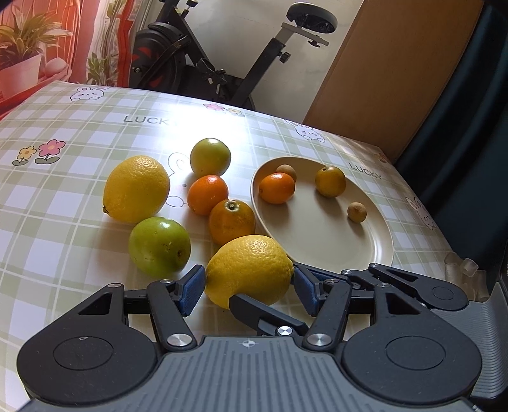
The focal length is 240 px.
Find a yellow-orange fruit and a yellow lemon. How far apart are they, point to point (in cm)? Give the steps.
Yellow-orange fruit: pixel (330, 181), depth: about 29.7 cm
Yellow lemon: pixel (249, 266), depth: about 13.5 cm
Gap in the image plane: about 12.8 cm
Depth gap = 29.7 - 13.5 = 16.2 cm
Total distance = sqrt(gap in the image plane^2 + depth gap^2) = sqrt(12.8^2 + 16.2^2) = 20.6 cm
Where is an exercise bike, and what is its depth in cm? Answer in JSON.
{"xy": [258, 71], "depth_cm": 87.1}
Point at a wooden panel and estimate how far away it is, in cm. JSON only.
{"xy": [397, 79], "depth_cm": 47.5}
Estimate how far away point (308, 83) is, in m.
1.159
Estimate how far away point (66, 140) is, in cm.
23.4
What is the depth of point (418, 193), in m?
0.550
